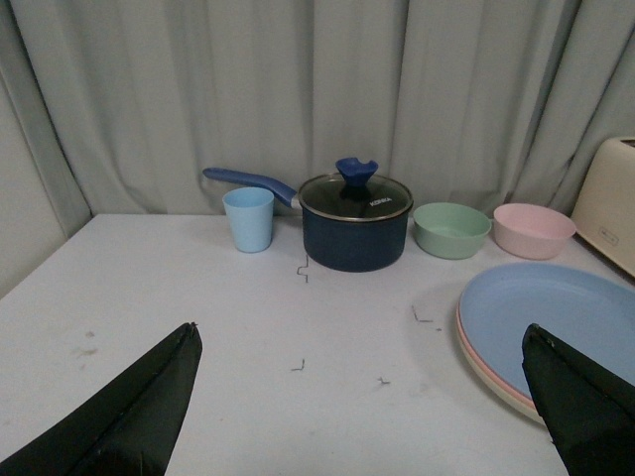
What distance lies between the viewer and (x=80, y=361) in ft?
1.419

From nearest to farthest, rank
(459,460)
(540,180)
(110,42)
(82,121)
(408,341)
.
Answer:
(459,460) < (408,341) < (110,42) < (82,121) < (540,180)

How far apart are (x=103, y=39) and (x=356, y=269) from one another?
0.480 metres

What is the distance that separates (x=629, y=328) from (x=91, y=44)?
2.557 feet

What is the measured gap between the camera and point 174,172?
658 mm

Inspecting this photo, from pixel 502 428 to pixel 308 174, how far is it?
0.453 meters

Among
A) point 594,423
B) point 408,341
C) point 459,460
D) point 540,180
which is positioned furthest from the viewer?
point 540,180

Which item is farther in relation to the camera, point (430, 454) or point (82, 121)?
point (82, 121)

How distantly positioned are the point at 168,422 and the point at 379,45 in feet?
1.859

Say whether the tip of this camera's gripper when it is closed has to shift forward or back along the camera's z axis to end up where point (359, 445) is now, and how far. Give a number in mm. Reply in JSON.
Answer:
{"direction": "forward", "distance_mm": 246}

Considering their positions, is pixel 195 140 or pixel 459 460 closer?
pixel 459 460

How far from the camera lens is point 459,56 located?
543mm

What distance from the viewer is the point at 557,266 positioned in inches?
19.90

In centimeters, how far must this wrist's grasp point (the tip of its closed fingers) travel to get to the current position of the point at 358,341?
36.7

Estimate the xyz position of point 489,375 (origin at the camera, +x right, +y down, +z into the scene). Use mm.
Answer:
(163, 125, 372)

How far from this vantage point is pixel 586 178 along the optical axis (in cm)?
62.9

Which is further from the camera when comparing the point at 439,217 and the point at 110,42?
the point at 439,217

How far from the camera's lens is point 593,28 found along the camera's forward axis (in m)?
0.519

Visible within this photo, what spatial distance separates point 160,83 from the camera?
57.0 cm

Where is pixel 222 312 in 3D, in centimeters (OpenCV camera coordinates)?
(-11.9, 8.7, 50.0)

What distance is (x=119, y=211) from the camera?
720 mm

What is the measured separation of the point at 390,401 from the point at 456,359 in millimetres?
97

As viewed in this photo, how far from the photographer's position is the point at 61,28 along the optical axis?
527 mm

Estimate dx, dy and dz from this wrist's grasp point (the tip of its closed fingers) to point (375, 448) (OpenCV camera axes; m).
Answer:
(0.042, 0.158, 0.243)

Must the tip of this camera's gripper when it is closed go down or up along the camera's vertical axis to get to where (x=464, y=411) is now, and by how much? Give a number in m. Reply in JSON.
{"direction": "down", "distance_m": 0.139}

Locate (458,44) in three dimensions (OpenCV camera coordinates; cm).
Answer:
(19.3, -27.2, 53.5)

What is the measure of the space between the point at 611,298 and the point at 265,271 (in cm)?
44.5
